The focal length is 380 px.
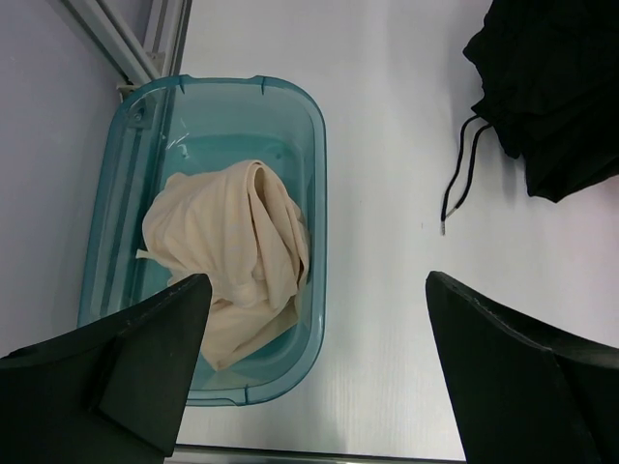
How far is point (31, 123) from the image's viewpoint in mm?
343

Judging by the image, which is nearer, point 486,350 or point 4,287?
point 486,350

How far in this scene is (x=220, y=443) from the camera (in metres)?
0.427

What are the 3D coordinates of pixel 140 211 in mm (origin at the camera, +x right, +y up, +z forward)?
(-221, 27, 479)

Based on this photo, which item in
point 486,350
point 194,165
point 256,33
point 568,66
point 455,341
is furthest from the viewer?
point 256,33

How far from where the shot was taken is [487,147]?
0.518 m

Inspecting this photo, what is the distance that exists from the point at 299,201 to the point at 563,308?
35.5 cm

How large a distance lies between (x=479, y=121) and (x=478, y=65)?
0.370ft

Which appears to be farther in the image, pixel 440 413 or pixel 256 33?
pixel 256 33

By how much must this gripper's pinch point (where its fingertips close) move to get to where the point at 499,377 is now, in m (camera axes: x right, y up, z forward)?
(0.043, -0.015, -0.061)

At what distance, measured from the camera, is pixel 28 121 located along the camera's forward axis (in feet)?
1.117

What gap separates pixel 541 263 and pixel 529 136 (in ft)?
0.542

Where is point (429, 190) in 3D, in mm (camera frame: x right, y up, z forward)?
(154, 55, 502)

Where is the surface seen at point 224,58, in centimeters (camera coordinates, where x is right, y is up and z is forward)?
(-13.2, 25.8, 55.6)

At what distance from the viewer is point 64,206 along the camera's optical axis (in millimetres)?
396

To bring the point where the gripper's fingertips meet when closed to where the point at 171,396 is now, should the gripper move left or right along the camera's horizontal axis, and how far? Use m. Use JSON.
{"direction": "left", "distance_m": 0.043}

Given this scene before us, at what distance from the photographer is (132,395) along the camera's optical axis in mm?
89

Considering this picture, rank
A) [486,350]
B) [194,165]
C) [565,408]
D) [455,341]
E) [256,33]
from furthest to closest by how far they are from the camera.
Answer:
[256,33] > [194,165] > [455,341] > [486,350] > [565,408]

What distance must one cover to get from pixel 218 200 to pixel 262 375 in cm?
19.7

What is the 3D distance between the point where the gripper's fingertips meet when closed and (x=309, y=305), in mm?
248

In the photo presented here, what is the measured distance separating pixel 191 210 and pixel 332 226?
18.9 centimetres

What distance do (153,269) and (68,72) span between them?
0.772 ft

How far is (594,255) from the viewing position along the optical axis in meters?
0.479

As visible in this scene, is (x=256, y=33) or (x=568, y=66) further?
(x=256, y=33)

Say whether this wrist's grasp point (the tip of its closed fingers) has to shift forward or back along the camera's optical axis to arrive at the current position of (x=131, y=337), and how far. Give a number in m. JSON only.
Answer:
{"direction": "back", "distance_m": 0.061}

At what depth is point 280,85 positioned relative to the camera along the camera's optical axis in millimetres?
449

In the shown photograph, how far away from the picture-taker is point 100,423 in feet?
0.250
